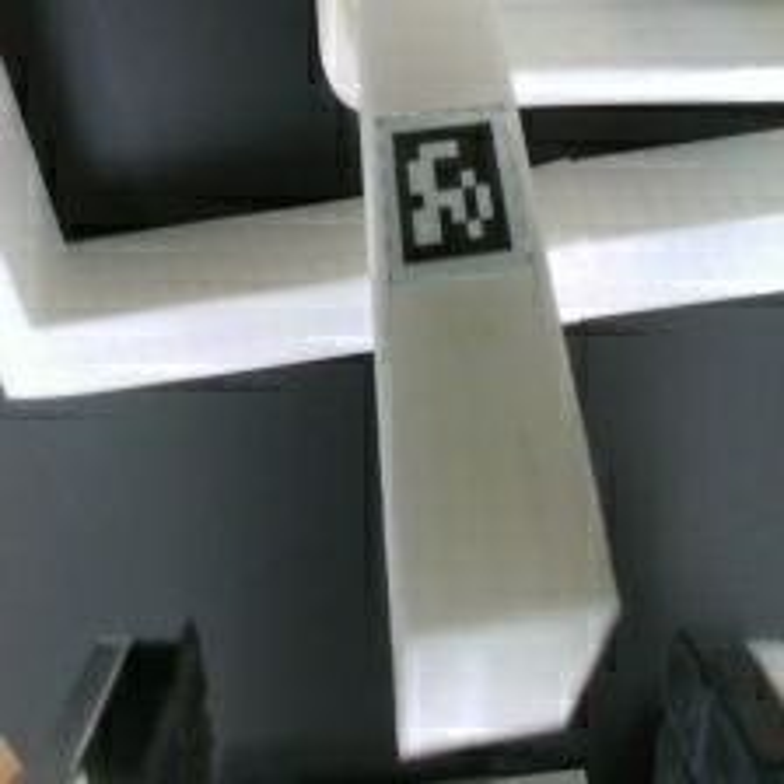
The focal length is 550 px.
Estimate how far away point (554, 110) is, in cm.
20.9
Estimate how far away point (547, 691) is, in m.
0.085
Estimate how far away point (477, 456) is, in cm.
8.6
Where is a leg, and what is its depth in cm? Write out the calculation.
Position in the image: (474, 456)
Opposite edges: (374, 380), (570, 368)
Span in pixels = √((570 − 374)² + (380 − 368)²) = 196 px
Actual span ≈ 3.2 cm
Distance from the camera = focal length × actual span / span in pixels = 550 × 3.2 / 196 = 9.0 cm
